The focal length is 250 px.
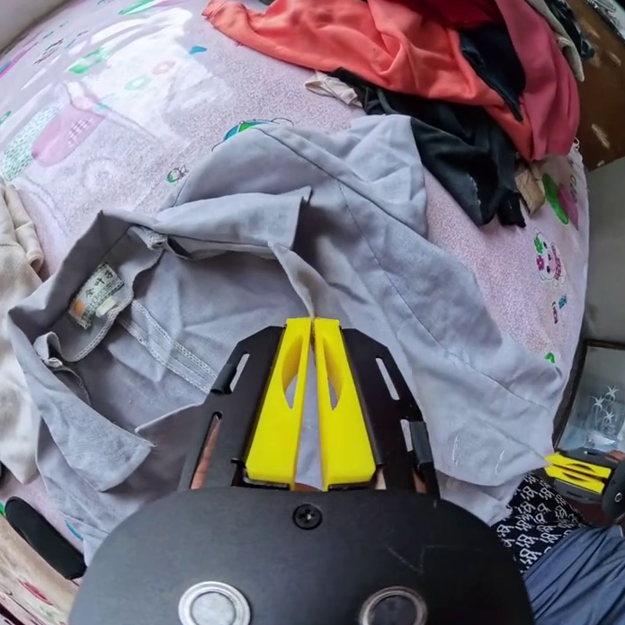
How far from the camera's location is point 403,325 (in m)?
0.250

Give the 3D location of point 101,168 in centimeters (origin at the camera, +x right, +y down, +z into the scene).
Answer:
(-23.5, -16.7, 19.6)

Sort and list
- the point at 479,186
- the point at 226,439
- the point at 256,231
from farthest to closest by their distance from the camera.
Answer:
the point at 479,186, the point at 256,231, the point at 226,439

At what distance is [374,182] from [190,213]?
6.93 inches

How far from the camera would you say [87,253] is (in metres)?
0.160

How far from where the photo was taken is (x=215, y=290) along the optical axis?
0.215 meters

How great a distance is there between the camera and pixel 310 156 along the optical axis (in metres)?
0.195

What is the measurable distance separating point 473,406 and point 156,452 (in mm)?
341

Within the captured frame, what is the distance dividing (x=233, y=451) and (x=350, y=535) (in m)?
0.038

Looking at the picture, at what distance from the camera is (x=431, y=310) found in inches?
9.98

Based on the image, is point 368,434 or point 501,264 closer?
point 368,434

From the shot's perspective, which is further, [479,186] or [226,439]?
[479,186]

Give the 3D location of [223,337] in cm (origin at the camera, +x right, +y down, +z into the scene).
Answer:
(-7.7, 2.1, 20.9)

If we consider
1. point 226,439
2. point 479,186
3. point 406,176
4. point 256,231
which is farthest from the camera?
point 479,186

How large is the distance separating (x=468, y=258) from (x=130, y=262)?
0.386 meters

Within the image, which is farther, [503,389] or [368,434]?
[503,389]

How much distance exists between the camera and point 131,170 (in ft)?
0.673

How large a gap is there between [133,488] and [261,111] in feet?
1.394

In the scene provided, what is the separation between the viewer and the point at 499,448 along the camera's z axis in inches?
10.15

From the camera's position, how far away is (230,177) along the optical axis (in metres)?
0.196

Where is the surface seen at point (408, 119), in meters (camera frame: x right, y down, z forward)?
(0.113, -0.223, 0.232)

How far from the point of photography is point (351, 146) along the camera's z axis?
0.224 m

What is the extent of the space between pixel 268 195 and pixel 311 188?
3.9 cm
